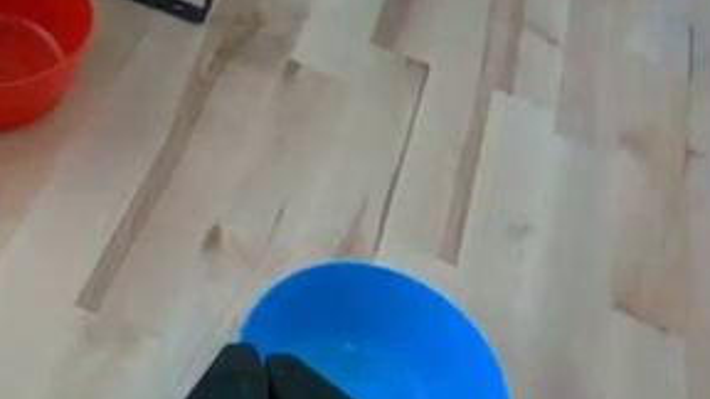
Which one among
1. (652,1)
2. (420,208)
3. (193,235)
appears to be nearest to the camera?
(193,235)

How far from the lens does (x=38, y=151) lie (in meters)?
0.40

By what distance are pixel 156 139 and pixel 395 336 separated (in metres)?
0.17

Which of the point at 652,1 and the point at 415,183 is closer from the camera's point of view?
the point at 415,183

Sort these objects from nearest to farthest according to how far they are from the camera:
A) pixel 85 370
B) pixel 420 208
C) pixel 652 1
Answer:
pixel 85 370, pixel 420 208, pixel 652 1

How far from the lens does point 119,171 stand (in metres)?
0.41

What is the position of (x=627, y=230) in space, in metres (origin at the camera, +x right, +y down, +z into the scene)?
(0.151, 0.018, 0.490)

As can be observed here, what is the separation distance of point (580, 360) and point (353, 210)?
0.451 ft

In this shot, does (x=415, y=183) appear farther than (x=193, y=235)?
Yes

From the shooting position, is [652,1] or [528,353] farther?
[652,1]

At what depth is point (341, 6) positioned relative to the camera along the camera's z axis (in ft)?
1.75

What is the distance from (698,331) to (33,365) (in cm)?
34.7

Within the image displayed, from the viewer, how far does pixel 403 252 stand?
0.43 metres

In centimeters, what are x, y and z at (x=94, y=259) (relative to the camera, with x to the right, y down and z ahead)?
(-12.8, 2.9, 37.6)

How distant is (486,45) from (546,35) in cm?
4.7

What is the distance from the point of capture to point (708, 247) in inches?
19.71

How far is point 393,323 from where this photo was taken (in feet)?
1.26

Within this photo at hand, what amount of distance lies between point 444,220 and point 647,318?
11.7 centimetres

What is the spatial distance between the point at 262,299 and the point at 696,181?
305mm

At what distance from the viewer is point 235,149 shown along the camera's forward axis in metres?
0.44

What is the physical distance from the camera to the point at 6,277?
356 mm

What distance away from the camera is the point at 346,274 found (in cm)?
37.3

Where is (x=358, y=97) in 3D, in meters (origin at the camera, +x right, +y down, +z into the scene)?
(0.000, -0.061, 0.490)
